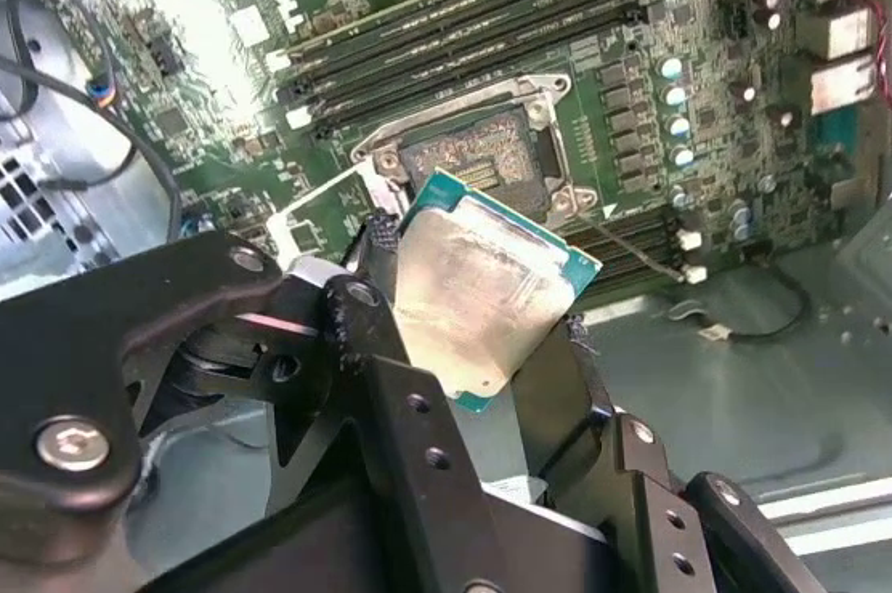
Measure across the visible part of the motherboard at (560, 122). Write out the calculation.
Actual span: about 31.8 cm
Endpoints: (133, 122), (857, 122)
Apparent span = 857 - 133 = 724 px
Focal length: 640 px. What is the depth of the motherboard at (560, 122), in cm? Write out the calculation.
Distance from the camera = focal length * actual span / apparent span = 640 * 31.8 / 724 = 28.1 cm
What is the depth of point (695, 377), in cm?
28.4
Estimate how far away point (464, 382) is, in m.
0.160
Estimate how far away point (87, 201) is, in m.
0.325
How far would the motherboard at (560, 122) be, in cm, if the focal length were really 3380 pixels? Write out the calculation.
Distance from the camera = focal length * actual span / apparent span = 3380 * 31.8 / 724 = 148.5 cm
